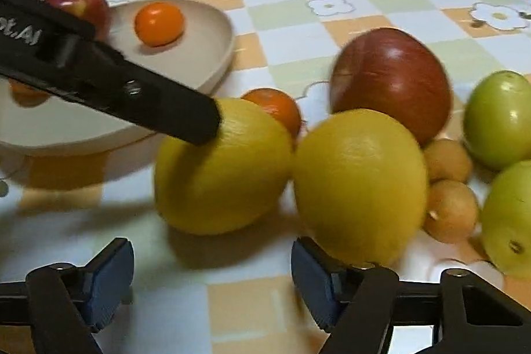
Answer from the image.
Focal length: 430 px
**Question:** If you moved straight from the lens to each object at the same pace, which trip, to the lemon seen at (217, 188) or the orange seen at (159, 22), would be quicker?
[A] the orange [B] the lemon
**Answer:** B

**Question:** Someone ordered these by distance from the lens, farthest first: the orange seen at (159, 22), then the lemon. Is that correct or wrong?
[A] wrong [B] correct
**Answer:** B

